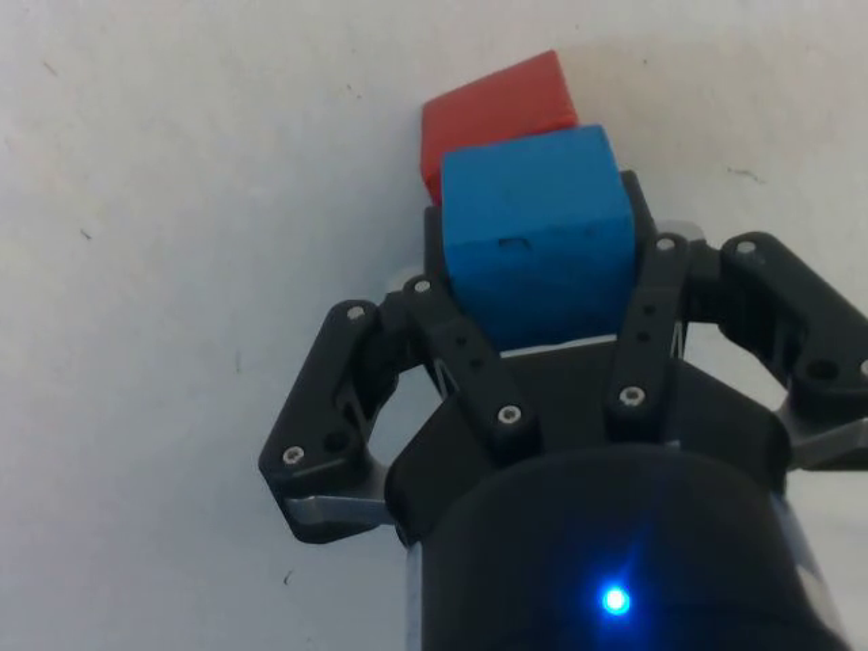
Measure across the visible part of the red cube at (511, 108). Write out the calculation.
Physical size: about 5.3 cm
Endpoints: (421, 160), (565, 78)
Apparent size = sqrt((565 - 421)^2 + (160 - 78)^2) = 166 px
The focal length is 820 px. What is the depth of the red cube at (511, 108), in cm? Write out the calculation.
Depth = focal length * physical size / apparent size = 820 * 5.3 / 166 = 26.2 cm
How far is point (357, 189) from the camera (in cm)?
31.8
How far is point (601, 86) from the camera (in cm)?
29.2
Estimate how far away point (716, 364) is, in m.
0.378
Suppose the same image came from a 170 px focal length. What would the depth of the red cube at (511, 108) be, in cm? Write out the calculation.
Depth = focal length * physical size / apparent size = 170 * 5.3 / 166 = 5.4 cm
